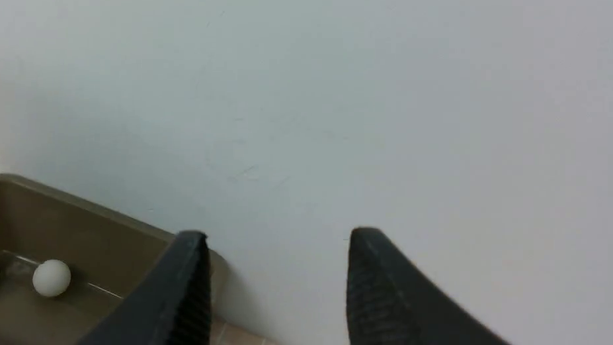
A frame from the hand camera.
object width the ball seen at column 52, row 274: 40 millimeters
